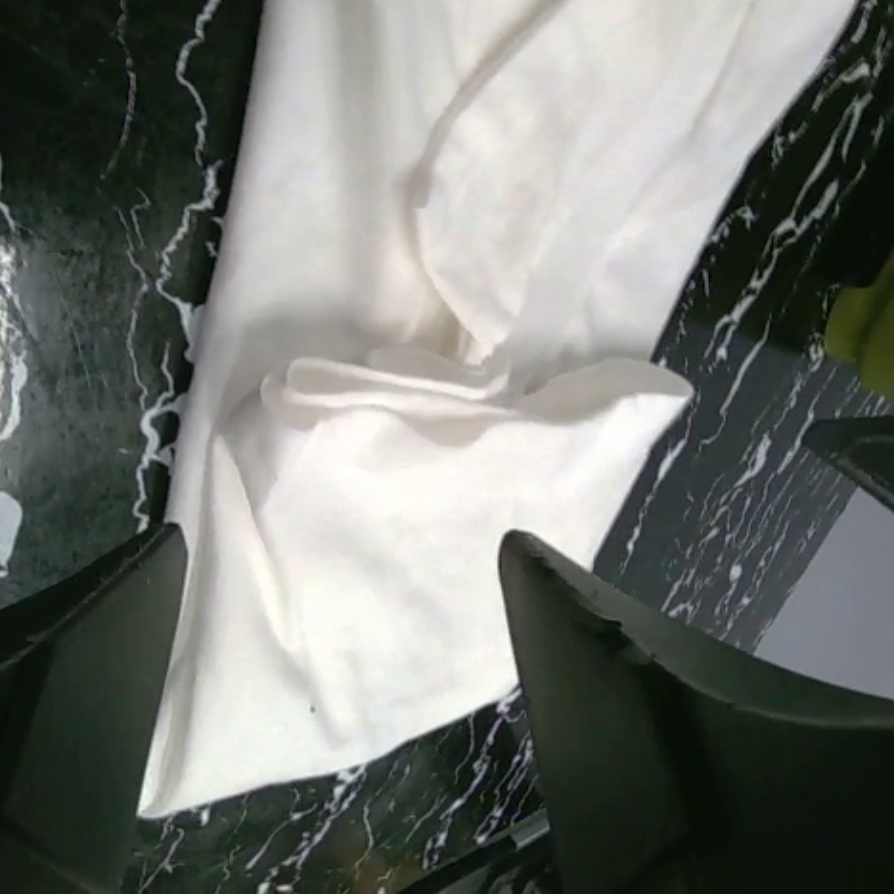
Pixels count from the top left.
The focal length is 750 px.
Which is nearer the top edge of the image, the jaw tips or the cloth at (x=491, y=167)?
the cloth at (x=491, y=167)

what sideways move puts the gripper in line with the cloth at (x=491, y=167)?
0.045 metres right

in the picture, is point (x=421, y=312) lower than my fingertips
no

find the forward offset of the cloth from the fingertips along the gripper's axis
about 0.138 metres

